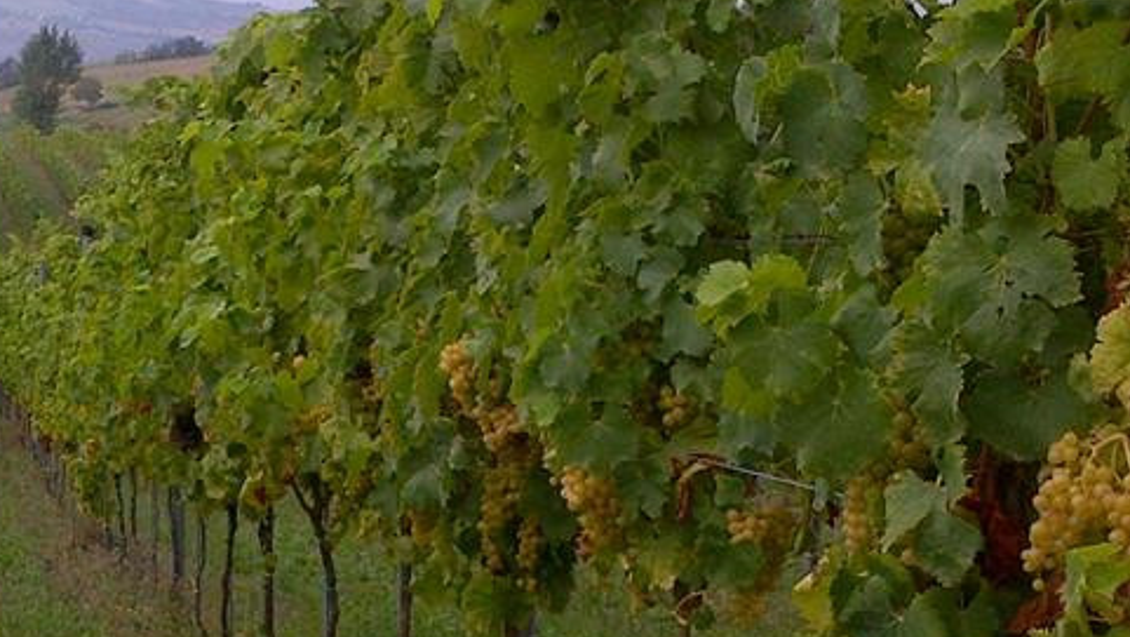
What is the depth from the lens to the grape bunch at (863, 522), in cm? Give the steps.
Edge pixels: (864, 477), (857, 557)
Real span across the view ~ 13.5 cm
Span in the image = sqrt((864 - 857)**2 + (557 - 477)**2) = 80 px
Focal length ~ 1560 px
Distance from the camera = focal length * real span / span in the image = 1560 * 13.5 / 80 = 263.2 cm
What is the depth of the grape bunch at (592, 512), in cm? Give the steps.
Edge pixels: (579, 467), (613, 558)
Real span across the view ~ 23.7 cm
Span in the image = sqrt((613 - 579)**2 + (558 - 467)**2) = 97 px
Distance from the camera = focal length * real span / span in the image = 1560 * 23.7 / 97 = 381.2 cm
